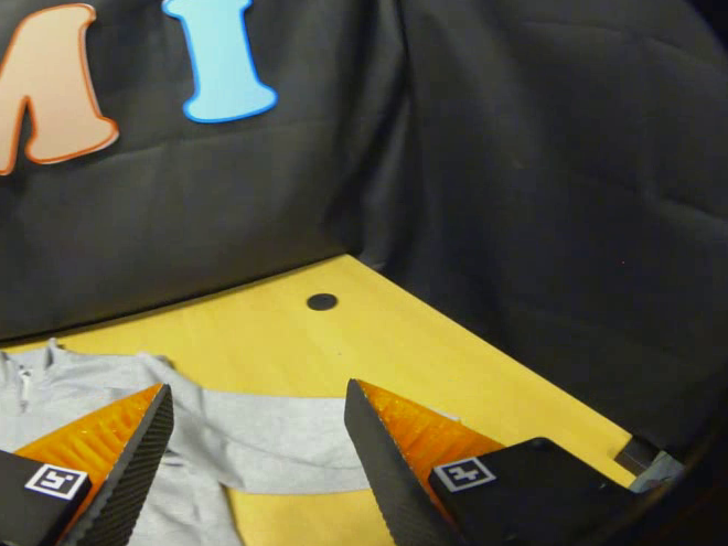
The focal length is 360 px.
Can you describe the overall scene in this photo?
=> A grey long-sleeved garment lies on a yellow tabletop, with one sleeve stretched out to the right. Two black and orange gripper fingers with square markers reach in from the bottom of the view. Behind the table hangs black cloth, with a pinkish-orange letter and a blue letter at the upper left.
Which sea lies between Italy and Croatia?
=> The Adriatic Sea
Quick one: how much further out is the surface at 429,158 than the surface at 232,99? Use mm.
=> ~335 millimetres.
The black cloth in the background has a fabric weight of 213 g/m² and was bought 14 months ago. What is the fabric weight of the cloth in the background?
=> The cloth has a fabric weight of 213 g/m².
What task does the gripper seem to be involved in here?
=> Handling or folding a garment
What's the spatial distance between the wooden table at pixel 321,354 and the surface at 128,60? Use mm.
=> ~617 millimetres.
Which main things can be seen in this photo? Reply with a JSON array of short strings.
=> ["grey long-sleeved garment", "yellow tabletop", "black cloth backdrop", "pinkish-orange letter cutout", "blue letter cutout", "black and orange gripper fingers", "black-and-white square markers"]
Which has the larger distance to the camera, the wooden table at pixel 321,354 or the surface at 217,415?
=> The wooden table at pixel 321,354.
